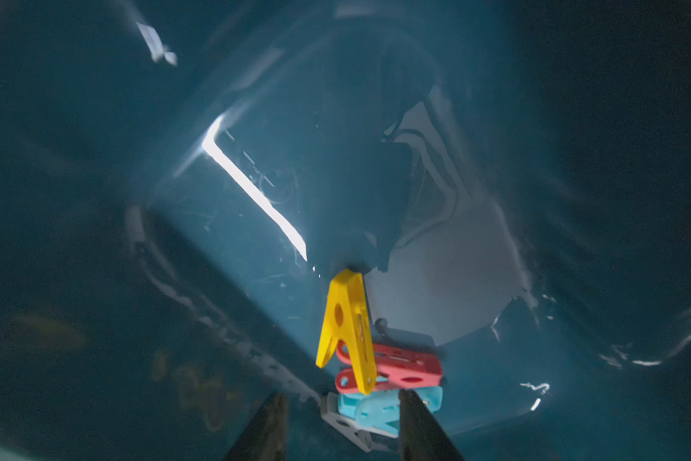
From the hand camera's perspective, the yellow clothespin located at x=346, y=325 is offset from the gripper centerline by 0.01 m up.
The red clothespin located at x=410, y=369 lies roughly 0.05 m from the fingertips.
The yellow clothespin located at x=346, y=325 lies ahead of the gripper tips, along the gripper axis, by 0.02 m.
